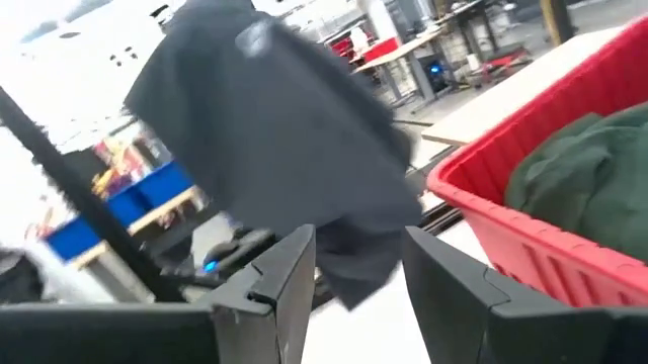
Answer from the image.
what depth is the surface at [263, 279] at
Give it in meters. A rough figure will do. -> The surface at [263, 279] sits about 0.07 m away.
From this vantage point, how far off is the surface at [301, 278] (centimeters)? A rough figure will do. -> The depth is 8 cm.
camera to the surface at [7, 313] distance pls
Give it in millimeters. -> Looks like 35 mm.
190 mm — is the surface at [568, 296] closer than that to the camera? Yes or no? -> No
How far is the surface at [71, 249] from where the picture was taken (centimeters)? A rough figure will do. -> Somewhere near 199 cm.
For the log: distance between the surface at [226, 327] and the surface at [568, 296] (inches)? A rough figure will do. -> Estimated: 16 in.
